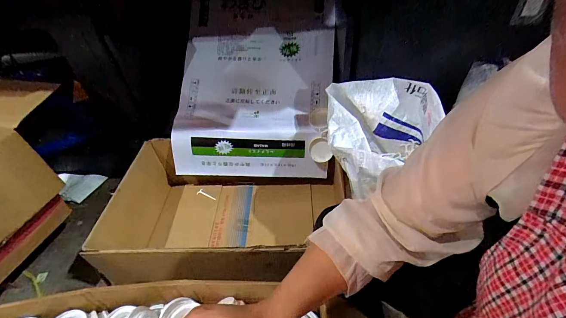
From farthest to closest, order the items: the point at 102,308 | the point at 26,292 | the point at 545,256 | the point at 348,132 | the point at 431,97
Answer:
the point at 26,292 > the point at 348,132 > the point at 431,97 > the point at 102,308 > the point at 545,256

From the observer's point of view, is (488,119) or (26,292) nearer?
(488,119)

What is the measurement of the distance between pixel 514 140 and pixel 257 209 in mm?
942

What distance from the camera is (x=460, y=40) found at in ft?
2.88

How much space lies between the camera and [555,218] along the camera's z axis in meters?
0.20

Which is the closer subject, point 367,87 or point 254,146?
point 367,87

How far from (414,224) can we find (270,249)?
40.7 cm

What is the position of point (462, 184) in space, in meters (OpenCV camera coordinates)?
(0.179, 0.026, 0.281)

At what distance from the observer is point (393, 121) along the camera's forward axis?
89.1cm

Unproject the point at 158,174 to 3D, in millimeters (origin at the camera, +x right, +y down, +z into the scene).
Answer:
(-497, 61, 1123)

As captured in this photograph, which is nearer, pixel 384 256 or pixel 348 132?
pixel 384 256

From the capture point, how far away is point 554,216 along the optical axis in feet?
0.65

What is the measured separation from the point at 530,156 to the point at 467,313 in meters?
0.29

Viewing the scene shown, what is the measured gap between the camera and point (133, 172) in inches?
42.94

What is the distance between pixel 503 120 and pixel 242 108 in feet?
3.15

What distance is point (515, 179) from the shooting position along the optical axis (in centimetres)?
22.3

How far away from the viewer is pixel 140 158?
1057mm

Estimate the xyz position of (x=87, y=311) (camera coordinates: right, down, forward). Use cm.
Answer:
(-40.1, 31.5, 58.1)

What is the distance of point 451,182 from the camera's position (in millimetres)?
286

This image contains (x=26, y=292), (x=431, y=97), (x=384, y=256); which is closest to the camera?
(x=384, y=256)

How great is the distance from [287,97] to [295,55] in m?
0.23

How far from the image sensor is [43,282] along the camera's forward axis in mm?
949

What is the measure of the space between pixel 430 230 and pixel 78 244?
1.21m
